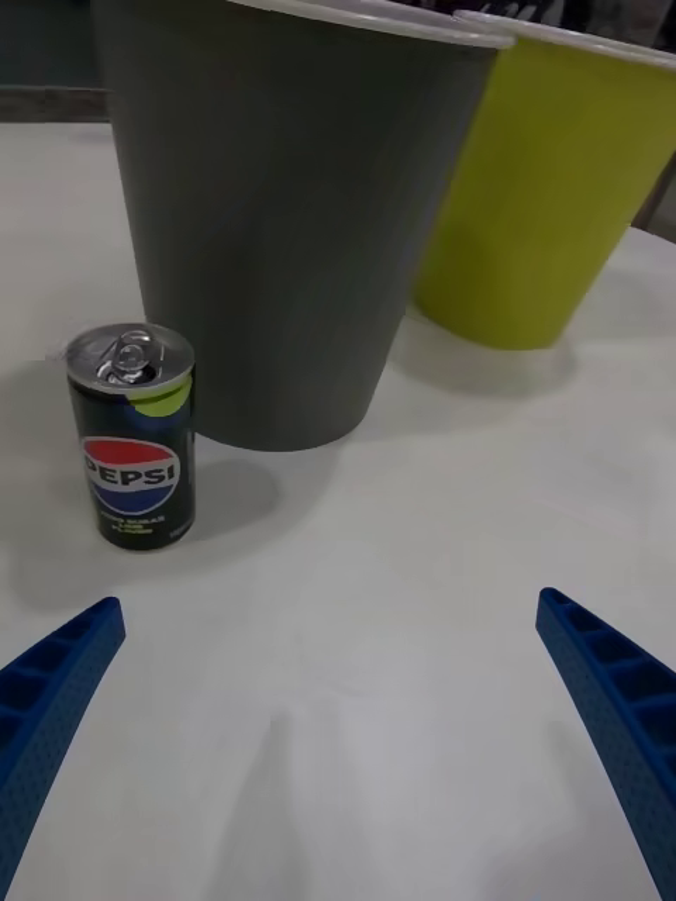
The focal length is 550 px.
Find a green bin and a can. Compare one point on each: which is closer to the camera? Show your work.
Green bin: at (544, 197), depth ~ 40.8 cm
Can: at (134, 437), depth ~ 23.0 cm
Comparison: 23.0 < 40.8
Closer to the camera: can
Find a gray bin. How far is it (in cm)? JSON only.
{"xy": [295, 211], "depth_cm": 24.4}
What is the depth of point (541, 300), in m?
0.47
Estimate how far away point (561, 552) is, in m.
0.33
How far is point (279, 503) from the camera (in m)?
0.32
